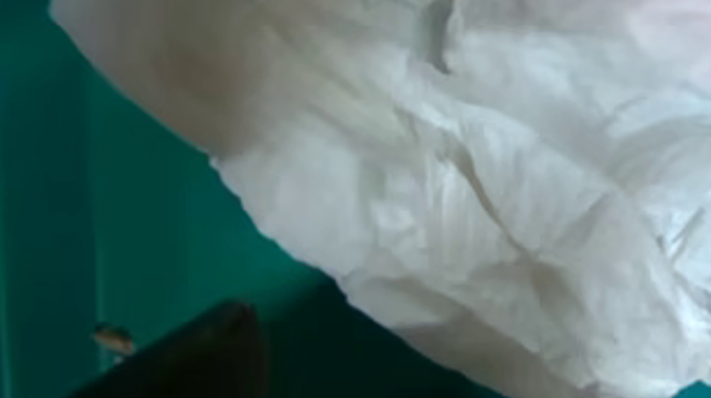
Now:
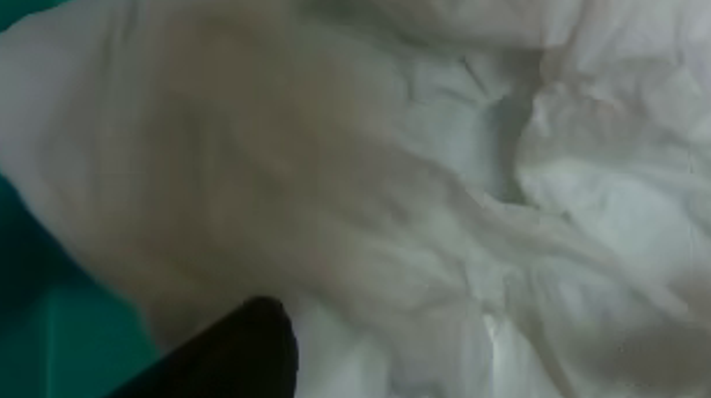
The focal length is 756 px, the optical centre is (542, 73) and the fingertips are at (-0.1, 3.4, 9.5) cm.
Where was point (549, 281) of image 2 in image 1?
[477, 134]
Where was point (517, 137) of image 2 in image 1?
[443, 30]
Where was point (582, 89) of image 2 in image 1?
out of view
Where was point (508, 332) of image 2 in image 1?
[449, 169]
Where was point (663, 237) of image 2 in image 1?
[554, 102]
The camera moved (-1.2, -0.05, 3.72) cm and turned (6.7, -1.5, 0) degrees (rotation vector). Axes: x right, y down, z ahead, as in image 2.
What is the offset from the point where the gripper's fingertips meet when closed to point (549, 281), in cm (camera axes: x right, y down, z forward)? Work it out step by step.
Match in image 1: (477, 134)
Lens distortion: small
Corrected for the turn = (477, 134) rotated by (-6.7, 1.5, 0) degrees = (496, 224)
Parallax in y = 224 − 281 = -57 px
Pixels from centre = 224 − 73 = 151 px
Depth = (focal length × move down − pixels from centre × move ahead) ÷ parallax = (756 × (-0.05) − 151 × 3.72) ÷ (-57) = (-37.8 − 561.72) ÷ (-57) = -599.52 ÷ (-57) = 10.5 cm
Right of the camera = (x − centre x) × depth ÷ focal length = (549 − 542) × 10.5 ÷ 756 = 0.1 cm
Down from the camera = (y − centre y) × depth ÷ focal length = (281 − 73) × 10.5 ÷ 756 = 2.9 cm
Offset = (right, down, depth) − fingertips = (0.1, 2.9, 10.5) − (-0.1, 3.4, 9.5) = (0.2, -0.5, 1.0) cm
Is that point where the fingertips would close? maybe
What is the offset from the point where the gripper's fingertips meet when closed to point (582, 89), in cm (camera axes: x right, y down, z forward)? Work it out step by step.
Match in image 1: out of view, so can't triangulate
Estimated depth ≈ 9.6 cm
Right of the camera = (x − centre x) × depth ÷ focal length = (582 − 542) × 9.6 ÷ 756 = 0.5 cm
Down from the camera = (y − centre y) × depth ÷ focal length = (89 − 73) × 9.6 ÷ 756 = 0.2 cm
Offset = (right, down, depth) − fingertips = (0.5, 0.2, 9.6) − (-0.1, 3.4, 9.5) = (0.6, -3.2, 0.1) cm
Is that point where the fingertips would close? no
